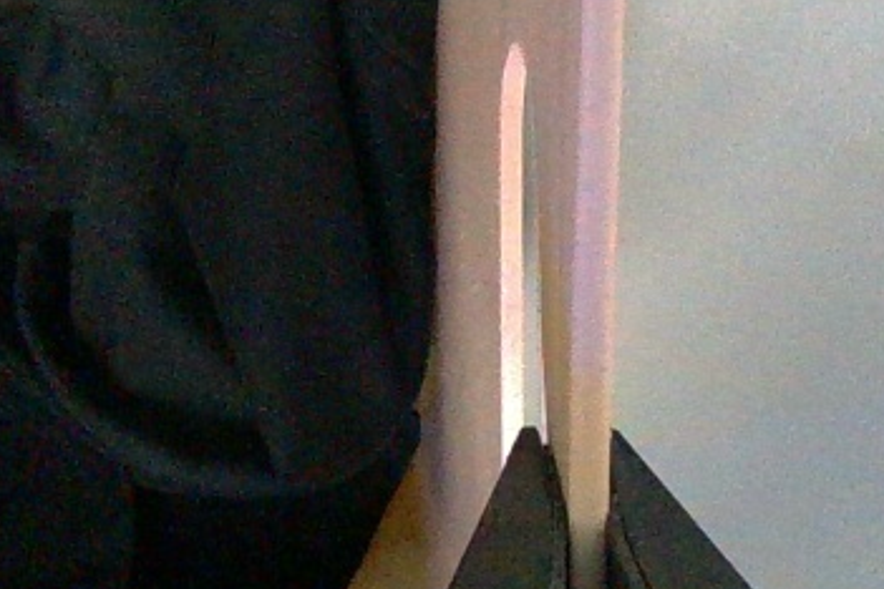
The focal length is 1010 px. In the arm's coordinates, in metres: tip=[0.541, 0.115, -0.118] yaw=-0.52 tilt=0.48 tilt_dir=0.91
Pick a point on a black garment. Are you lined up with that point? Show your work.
Black garment: at (44, 212)
Where the gripper would land: (433, 268)
Offset right in the picture: about -0.095 m
Offset up in the picture: about 0.019 m
Picture right, in the arm's axes = (cos(yaw), sin(yaw)) = (cos(-0.52), sin(-0.52)) = (0.868, -0.497)
Picture up, in the arm's axes = (-sin(yaw), cos(yaw)) = (0.497, 0.868)
Move = offset right * picture right + offset up * picture up = -0.095 * (0.868, -0.497) + 0.019 * (0.497, 0.868) = (-0.073, 0.064) m
New position = tip + move = (0.541, 0.115) + (-0.073, 0.064) = (0.468, 0.179) m
Length of the move = sqrt((-0.073)^2 + 0.064^2) = 0.097 m
Lined up (within 0.02 m)? 0.097 >= 0.02, so no
